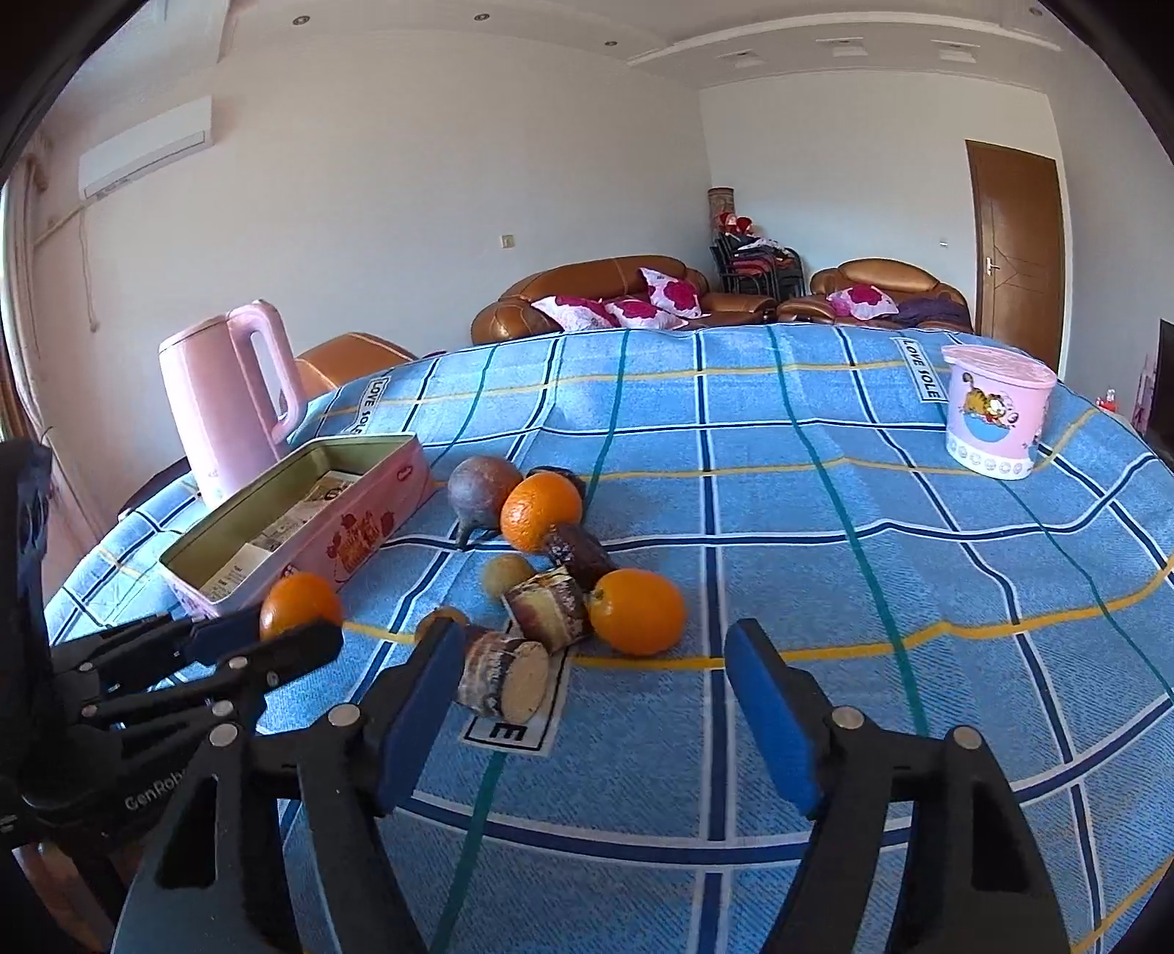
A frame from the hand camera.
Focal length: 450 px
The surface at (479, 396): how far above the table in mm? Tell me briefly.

Its height is 18 mm.

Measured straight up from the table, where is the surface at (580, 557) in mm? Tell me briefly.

Its height is 22 mm.

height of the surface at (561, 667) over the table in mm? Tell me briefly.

Its height is 0 mm.

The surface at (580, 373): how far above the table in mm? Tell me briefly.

Its height is 27 mm.

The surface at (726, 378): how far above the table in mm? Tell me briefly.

It's 18 mm up.

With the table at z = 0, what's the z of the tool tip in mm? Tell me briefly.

The drop is 48 mm.

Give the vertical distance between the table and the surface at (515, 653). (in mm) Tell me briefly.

Its height is 30 mm.

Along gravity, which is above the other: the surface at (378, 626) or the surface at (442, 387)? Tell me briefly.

It's the surface at (442, 387).

